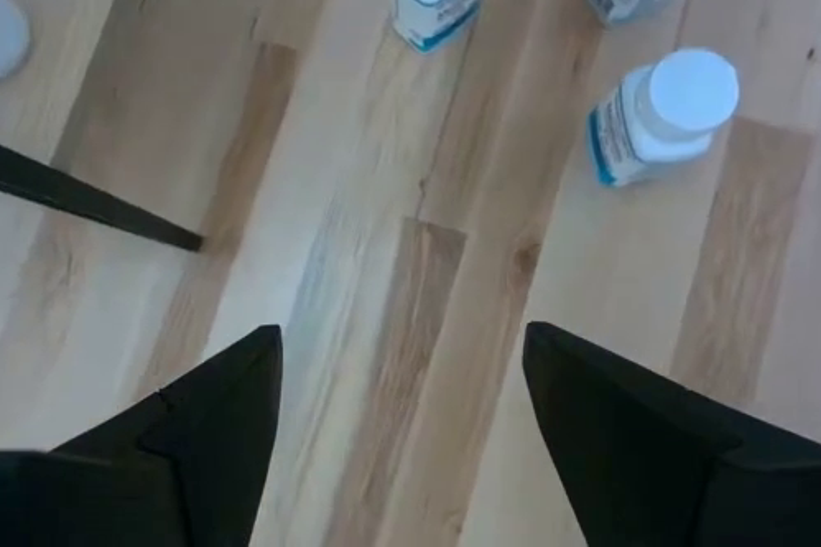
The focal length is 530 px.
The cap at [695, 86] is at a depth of 9.4 inches.
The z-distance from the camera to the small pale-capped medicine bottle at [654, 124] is 9.7 inches.
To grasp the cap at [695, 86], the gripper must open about 1.5 inches.
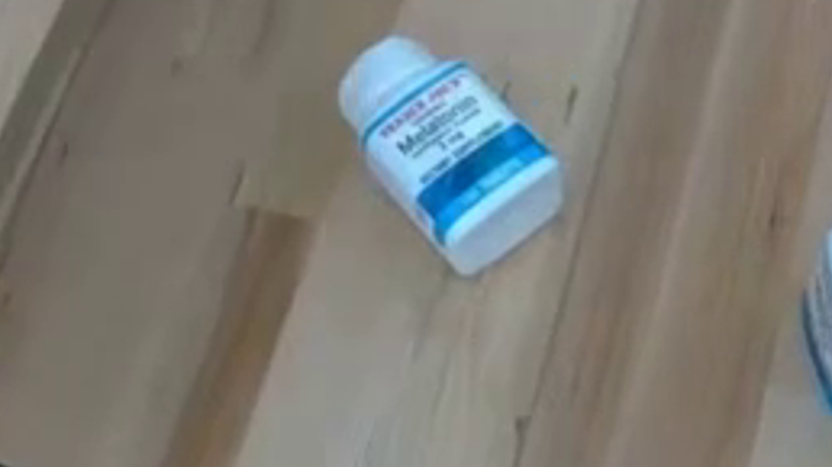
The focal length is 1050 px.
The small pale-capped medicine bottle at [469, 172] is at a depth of 14.2 inches.
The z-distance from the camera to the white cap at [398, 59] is 15.0 inches.
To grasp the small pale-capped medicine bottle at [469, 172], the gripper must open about 2.0 inches.
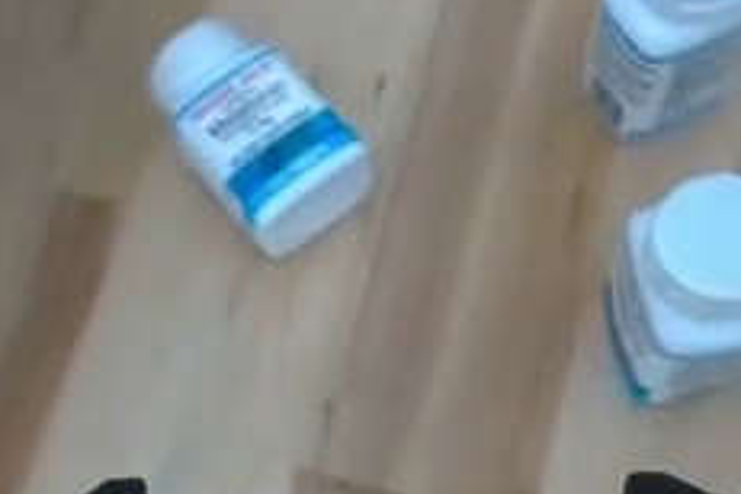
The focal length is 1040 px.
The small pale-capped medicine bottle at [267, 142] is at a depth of 14.4 inches.
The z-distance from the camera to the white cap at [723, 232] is 11.3 inches.
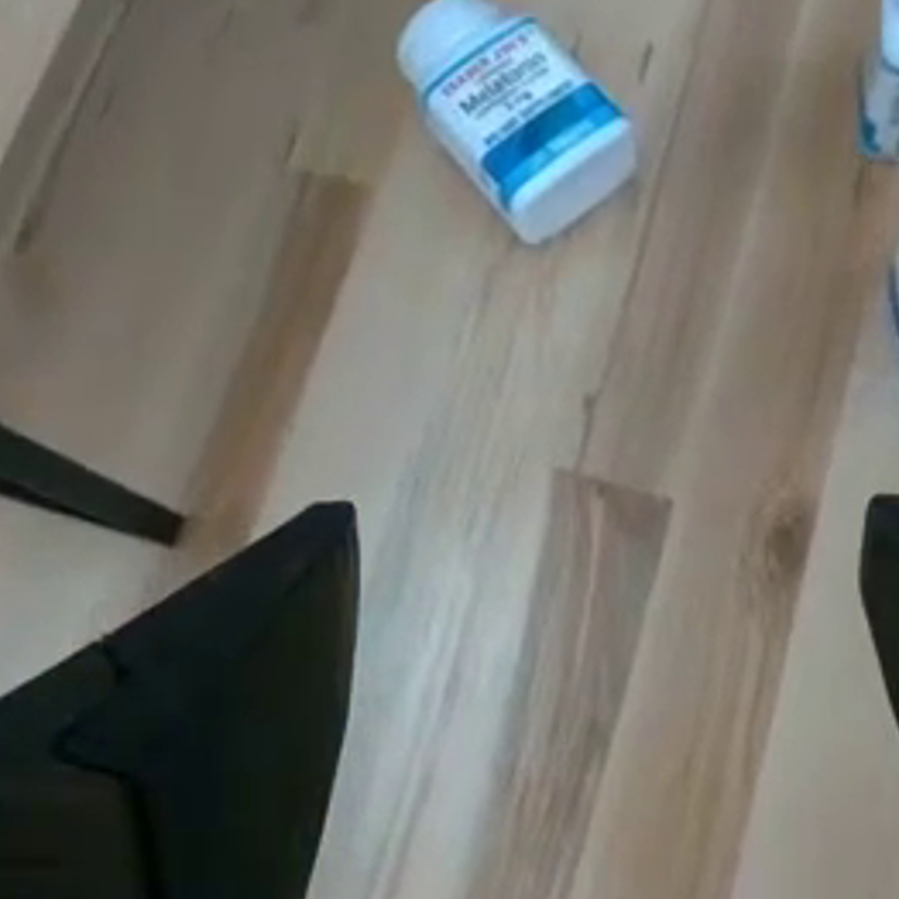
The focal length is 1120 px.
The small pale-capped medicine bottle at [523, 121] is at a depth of 14.3 inches.
